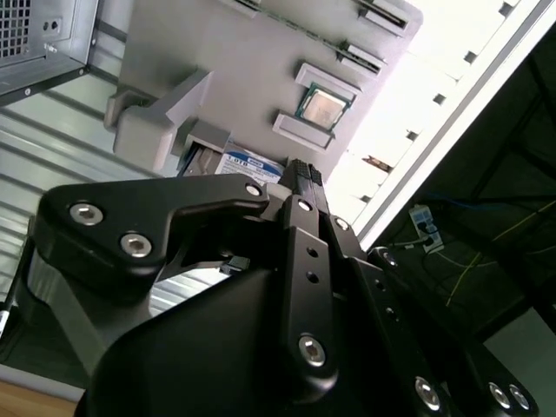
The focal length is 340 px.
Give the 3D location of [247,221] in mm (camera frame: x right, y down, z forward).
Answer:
(-10, 5, 111)

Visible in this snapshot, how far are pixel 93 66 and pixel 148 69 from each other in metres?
0.053

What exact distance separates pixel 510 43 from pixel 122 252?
34.6 centimetres

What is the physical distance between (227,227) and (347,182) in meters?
0.270

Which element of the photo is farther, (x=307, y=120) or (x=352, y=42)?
(x=307, y=120)

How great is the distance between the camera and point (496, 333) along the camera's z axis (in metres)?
1.643

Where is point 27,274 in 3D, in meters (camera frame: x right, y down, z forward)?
(-0.057, 0.015, 0.078)

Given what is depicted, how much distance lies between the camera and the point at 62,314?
0.072 m

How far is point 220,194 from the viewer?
0.340ft

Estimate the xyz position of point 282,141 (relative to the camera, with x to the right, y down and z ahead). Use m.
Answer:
(0.006, -0.063, 0.331)

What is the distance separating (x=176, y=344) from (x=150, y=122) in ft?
0.502

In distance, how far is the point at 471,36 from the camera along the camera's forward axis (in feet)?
0.932

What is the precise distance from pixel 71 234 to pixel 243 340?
0.040 meters

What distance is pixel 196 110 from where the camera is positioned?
32.0 centimetres

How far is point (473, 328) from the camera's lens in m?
1.655

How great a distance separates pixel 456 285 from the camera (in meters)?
1.492

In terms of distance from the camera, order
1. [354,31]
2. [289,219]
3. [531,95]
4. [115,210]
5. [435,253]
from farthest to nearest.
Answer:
[435,253], [531,95], [354,31], [289,219], [115,210]

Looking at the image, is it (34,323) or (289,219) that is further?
(289,219)

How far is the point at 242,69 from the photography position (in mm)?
298

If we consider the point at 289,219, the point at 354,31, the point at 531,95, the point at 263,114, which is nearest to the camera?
the point at 289,219

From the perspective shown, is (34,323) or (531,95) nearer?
(34,323)

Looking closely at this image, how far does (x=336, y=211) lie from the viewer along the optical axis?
380mm

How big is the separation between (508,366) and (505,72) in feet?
5.731
